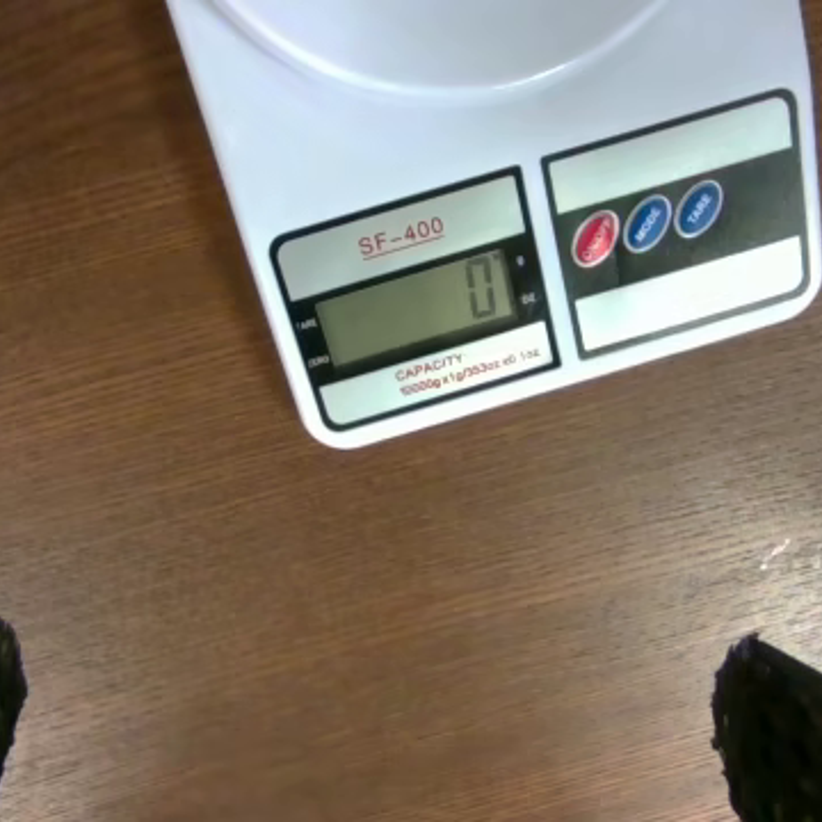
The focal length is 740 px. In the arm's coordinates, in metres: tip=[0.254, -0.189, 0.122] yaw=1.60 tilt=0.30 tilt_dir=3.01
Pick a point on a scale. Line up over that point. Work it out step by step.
Scale: pixel (521, 167)
Spot straight below the gripper: (357, 454)
Offset right in the image: about 0.041 m
Offset up in the image: about 0.081 m
Image right, in the arm's axes = (cos(yaw), sin(yaw)) = (cos(1.60), sin(1.60)) = (-0.029, 1.000)
Image up, in the arm's axes = (-sin(yaw), cos(yaw)) = (-1.000, -0.029)
Move = offset right * image right + offset up * image up = 0.041 * (-0.029, 1.000) + 0.081 * (-1.000, -0.029) = (-0.082, 0.039) m
New position = tip + move = (0.254, -0.189) + (-0.082, 0.039) = (0.172, -0.150) m
Length of the move = sqrt((-0.082)^2 + 0.039^2) = 0.091 m
Already lined up (within 0.02 m)? 0.091 >= 0.02, so no
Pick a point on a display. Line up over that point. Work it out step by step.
Display: pixel (450, 297)
Spot straight below the gripper: (357, 454)
Offset right in the image: about 0.024 m
Offset up in the image: about 0.047 m
Image right, in the arm's axes = (cos(yaw), sin(yaw)) = (cos(1.60), sin(1.60)) = (-0.029, 1.000)
Image up, in the arm's axes = (-sin(yaw), cos(yaw)) = (-1.000, -0.029)
Move = offset right * image right + offset up * image up = 0.024 * (-0.029, 1.000) + 0.047 * (-1.000, -0.029) = (-0.048, 0.023) m
New position = tip + move = (0.254, -0.189) + (-0.048, 0.023) = (0.206, -0.166) m
Length of the move = sqrt((-0.048)^2 + 0.023^2) = 0.053 m
Already lined up (within 0.02 m)? 0.053 >= 0.02, so no
